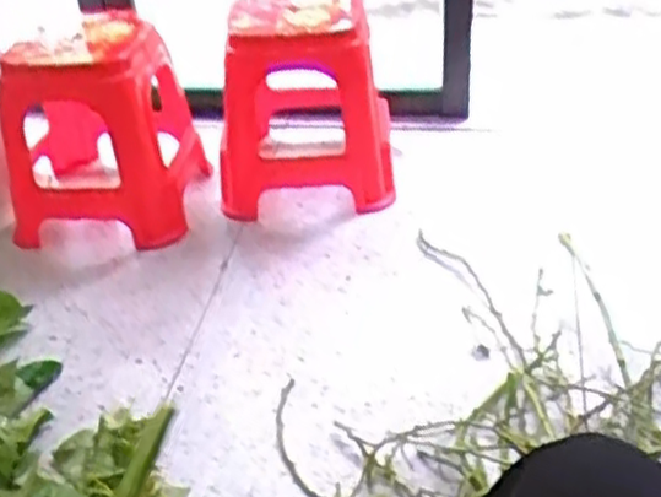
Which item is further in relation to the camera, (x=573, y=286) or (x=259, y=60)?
(x=259, y=60)

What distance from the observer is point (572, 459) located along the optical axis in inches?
22.18

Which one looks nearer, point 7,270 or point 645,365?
point 645,365

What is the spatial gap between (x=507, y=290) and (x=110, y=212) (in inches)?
28.27

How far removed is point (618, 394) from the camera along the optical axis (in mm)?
1220

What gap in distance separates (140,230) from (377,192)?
0.445 metres

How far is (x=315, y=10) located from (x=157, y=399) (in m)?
0.742

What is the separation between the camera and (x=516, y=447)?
112.1cm

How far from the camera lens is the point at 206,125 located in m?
1.841

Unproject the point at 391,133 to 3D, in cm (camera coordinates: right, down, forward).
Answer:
(12.1, -22.8, 176.4)

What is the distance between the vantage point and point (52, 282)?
1592 millimetres

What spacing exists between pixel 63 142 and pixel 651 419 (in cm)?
131.0

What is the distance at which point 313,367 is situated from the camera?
4.371ft

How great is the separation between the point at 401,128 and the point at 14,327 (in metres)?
0.820

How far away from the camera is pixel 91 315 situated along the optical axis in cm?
146.3

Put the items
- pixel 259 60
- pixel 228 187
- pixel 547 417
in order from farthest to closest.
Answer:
pixel 228 187, pixel 259 60, pixel 547 417

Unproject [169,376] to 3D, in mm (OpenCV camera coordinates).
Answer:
(-241, 192, 1333)

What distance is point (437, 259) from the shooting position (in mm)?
1529

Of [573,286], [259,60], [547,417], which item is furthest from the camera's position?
[259,60]

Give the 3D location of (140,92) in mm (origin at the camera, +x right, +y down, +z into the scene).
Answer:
(-350, -286, 1636)

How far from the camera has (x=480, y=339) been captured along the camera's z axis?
1.382 meters

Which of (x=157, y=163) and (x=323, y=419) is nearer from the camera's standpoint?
(x=323, y=419)

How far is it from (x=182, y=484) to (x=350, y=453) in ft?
0.742
